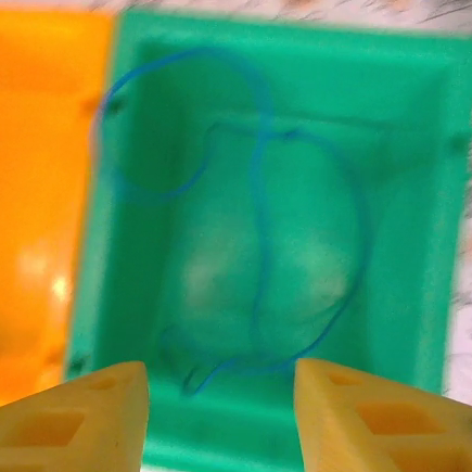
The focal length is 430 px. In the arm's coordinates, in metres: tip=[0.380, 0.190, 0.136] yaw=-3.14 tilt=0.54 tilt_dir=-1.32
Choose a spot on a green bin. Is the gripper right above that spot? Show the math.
Green bin: pixel (300, 51)
Where the gripper would land: (253, 311)
Gap right in the picture ≈ 0.023 m
Gap up in the picture ≈ 0.094 m
Picture right, in the arm's axes = (cos(yaw), sin(yaw)) = (cos(-3.14), sin(-3.14)) = (-1.000, -0.002)
Picture up, in the arm's axes = (-sin(yaw), cos(yaw)) = (0.002, -1.000)
Move = gap right · picture right + gap up · picture up = 0.023 · (-1.000, -0.002) + 0.094 · (0.002, -1.000) = (-0.023, -0.094) m
Goal = tip + move = (0.380, 0.190) + (-0.023, -0.094) = (0.357, 0.096) m
Distance to move = √((-0.023)² + (-0.094)²) = 0.097 m
Lined up (within 0.02 m)? 0.097 ≥ 0.02, so no
